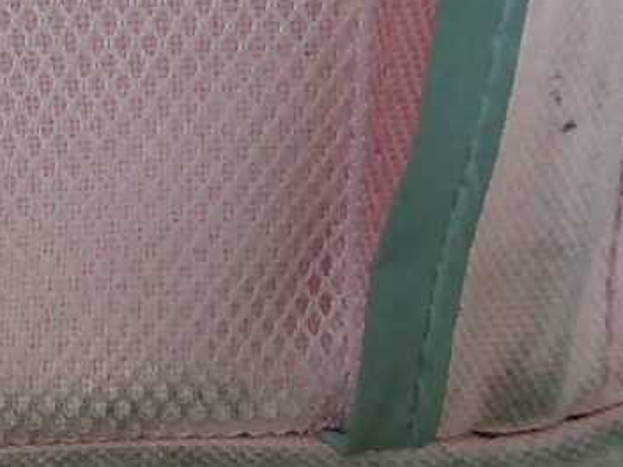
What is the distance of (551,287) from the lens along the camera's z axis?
75mm

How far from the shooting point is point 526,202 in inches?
2.81

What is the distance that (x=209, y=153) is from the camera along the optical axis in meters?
0.068

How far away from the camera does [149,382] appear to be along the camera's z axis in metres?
0.072

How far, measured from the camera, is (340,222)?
70mm

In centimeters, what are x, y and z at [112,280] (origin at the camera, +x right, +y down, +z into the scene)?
(-2.1, 0.5, 7.1)

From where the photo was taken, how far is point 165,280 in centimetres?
7.1

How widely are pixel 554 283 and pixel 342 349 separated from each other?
2.2cm

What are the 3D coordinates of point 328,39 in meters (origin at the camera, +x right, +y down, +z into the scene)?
(0.001, -0.018, 0.066)

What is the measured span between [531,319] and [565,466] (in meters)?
0.015

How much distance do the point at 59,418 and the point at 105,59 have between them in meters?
0.037

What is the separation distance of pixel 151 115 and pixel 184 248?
1.4cm

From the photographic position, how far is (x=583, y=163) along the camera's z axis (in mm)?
71

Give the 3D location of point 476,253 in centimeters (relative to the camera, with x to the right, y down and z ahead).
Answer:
(1.6, 0.2, 7.2)

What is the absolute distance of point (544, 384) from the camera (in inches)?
3.03

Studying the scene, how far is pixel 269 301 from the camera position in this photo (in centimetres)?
7.2
